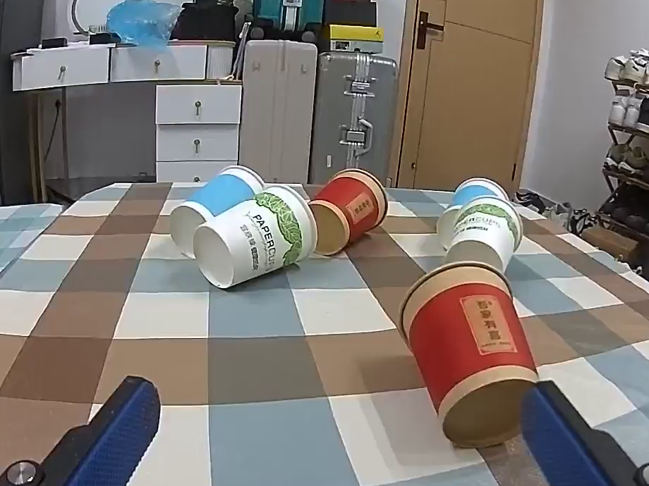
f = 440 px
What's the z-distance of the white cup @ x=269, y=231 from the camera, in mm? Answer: 335 mm
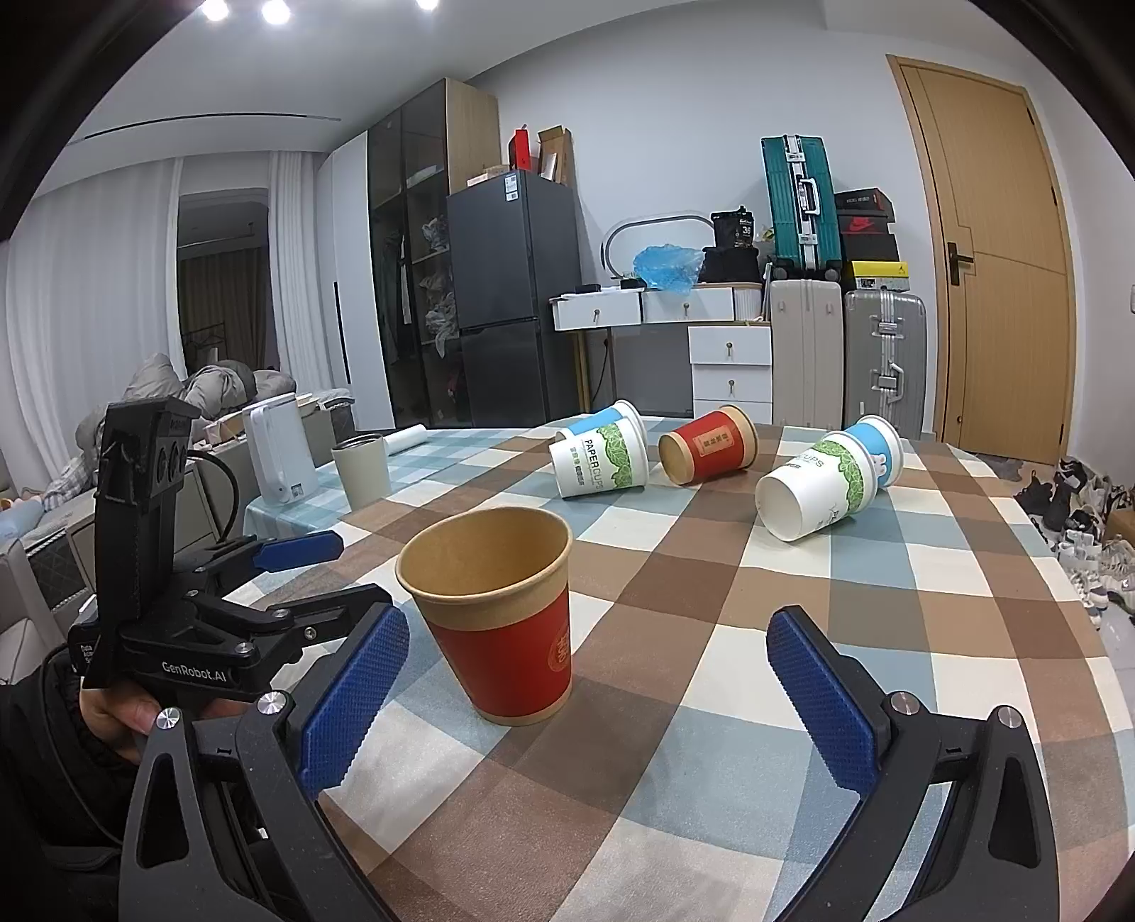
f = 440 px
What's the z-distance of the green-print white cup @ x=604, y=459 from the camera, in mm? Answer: 400 mm
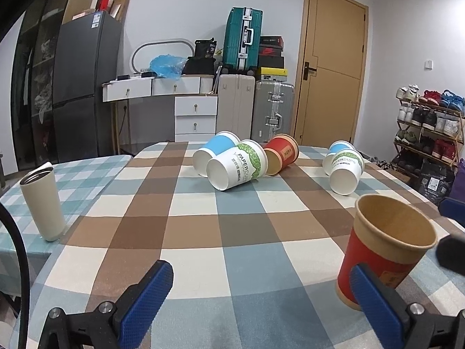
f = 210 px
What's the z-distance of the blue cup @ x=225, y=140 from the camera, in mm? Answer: 382 mm
